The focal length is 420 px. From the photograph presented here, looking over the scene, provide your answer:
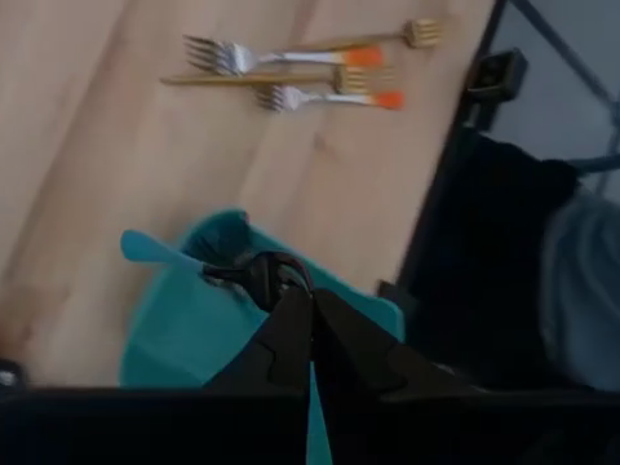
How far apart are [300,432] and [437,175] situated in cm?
46.9

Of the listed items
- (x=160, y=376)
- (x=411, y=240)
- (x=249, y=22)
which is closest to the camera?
(x=160, y=376)

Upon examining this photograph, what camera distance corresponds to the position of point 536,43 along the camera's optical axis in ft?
5.45

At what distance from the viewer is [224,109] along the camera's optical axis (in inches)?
13.46

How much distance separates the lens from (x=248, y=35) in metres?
0.35

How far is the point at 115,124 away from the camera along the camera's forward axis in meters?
0.30

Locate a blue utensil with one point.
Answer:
(171,253)

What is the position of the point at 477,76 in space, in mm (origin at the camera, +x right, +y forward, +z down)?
(182, 474, -171)

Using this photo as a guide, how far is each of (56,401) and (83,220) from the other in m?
0.30

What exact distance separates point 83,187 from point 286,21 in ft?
0.73

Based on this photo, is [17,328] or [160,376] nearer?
[17,328]

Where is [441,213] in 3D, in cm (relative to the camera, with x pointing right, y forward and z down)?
(14.6, 48.1, -2.1)

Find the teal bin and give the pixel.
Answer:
(184, 342)

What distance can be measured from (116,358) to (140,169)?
14.7 centimetres

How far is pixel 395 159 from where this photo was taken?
44.3 cm

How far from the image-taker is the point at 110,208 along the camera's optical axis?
0.30 meters

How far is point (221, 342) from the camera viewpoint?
354 mm

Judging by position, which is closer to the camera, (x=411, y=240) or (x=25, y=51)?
(x=25, y=51)

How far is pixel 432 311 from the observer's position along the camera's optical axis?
1.605 ft
